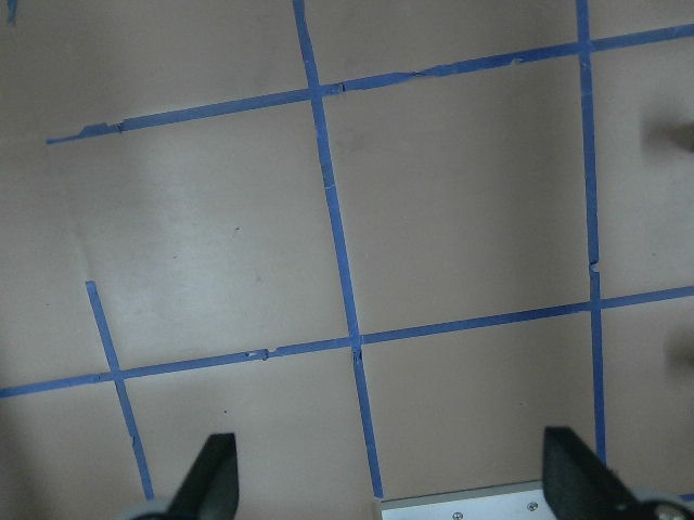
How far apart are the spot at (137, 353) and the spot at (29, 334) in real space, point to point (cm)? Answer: 10.9 cm
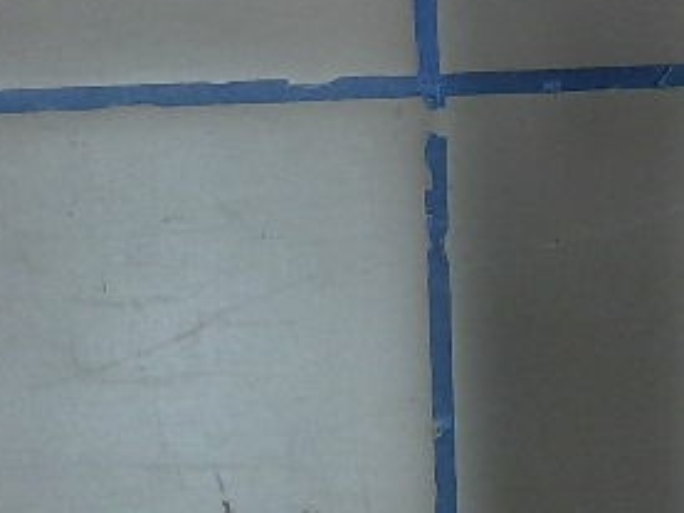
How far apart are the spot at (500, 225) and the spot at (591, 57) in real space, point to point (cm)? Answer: 8.5 cm
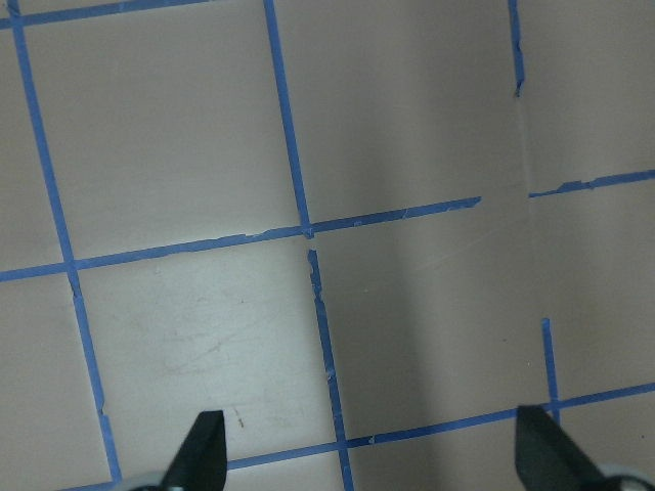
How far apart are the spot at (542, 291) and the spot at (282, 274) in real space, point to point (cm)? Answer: 28.2 cm
